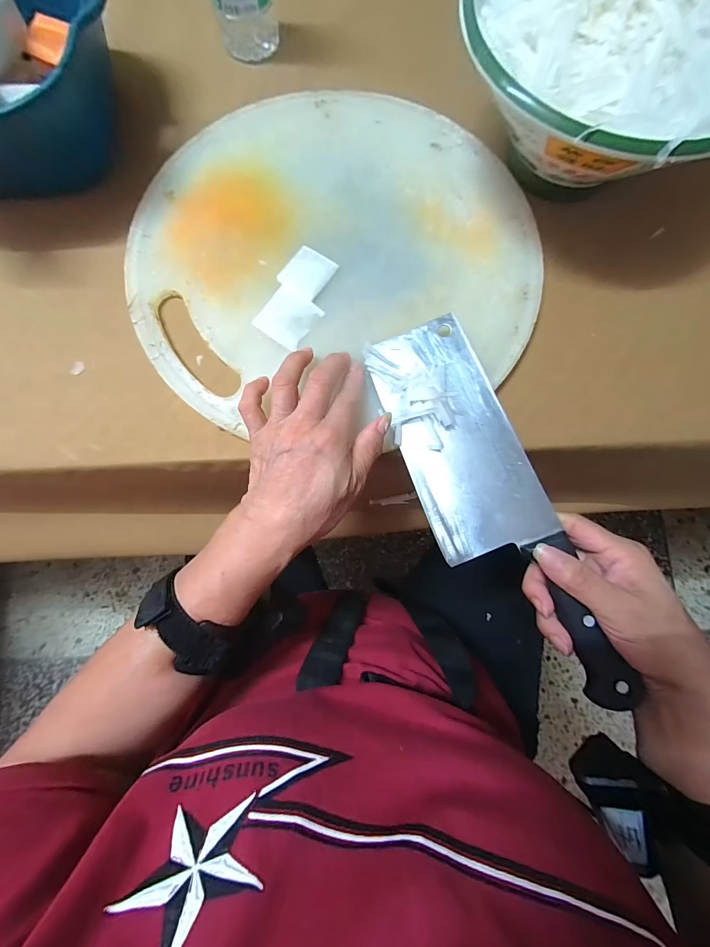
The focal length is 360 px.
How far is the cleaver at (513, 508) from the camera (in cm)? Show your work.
Edges: (406, 333), (596, 705)
Physical size ≈ 29.8 cm
Size in pixels = √((596 - 406)² + (705 - 333)²) = 418 px
Distance from the camera = focal length × physical size / size in pixels = 360 × 29.8 / 418 = 25.7 cm
